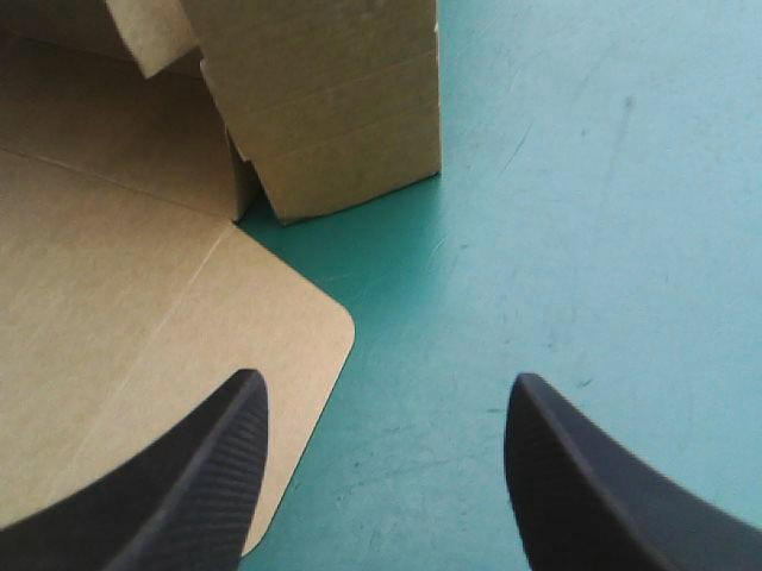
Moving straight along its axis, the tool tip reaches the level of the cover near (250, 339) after 6.4 in.
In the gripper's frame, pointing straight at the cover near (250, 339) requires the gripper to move down.
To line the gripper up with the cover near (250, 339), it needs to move 2.7 in left.
